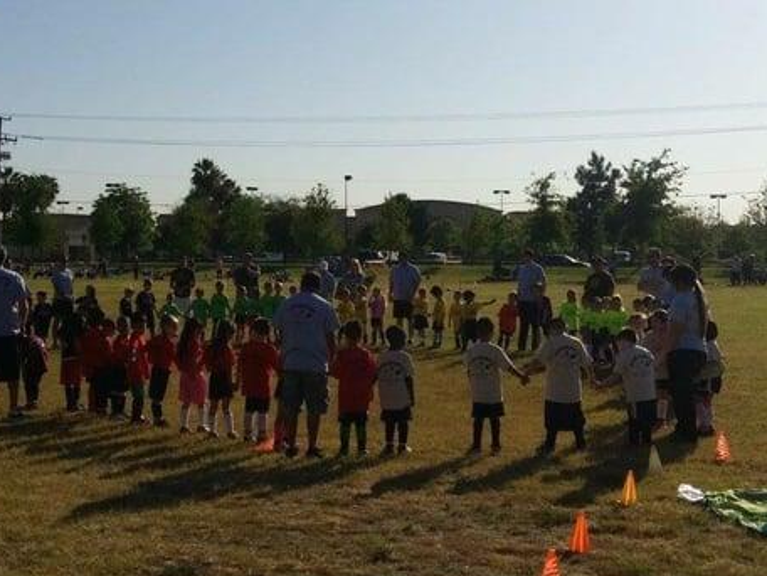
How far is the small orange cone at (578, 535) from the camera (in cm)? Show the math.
Edges: (579, 511), (578, 554)
Real span: about 28.9 cm
Span in the image = sqrt((579 - 578)^2 + (554 - 511)^2) = 43 px
Focal length: about 1190 px
Distance from the camera = focal length * real span / span in the image = 1190 * 28.9 / 43 = 799.8 cm
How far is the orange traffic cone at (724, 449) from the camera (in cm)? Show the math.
Edges: (722, 431), (722, 463)
Real span: about 31.4 cm
Span in the image = 463 - 431 = 32 px
Distance from the camera = focal length * real span / span in the image = 1190 * 31.4 / 32 = 1167.7 cm
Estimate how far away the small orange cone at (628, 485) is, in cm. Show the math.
Edges: (633, 470), (625, 506)
Real span: about 29.7 cm
Span in the image = sqrt((633 - 625)^2 + (506 - 470)^2) = 37 px
Distance from the camera = focal length * real span / span in the image = 1190 * 29.7 / 37 = 955.2 cm
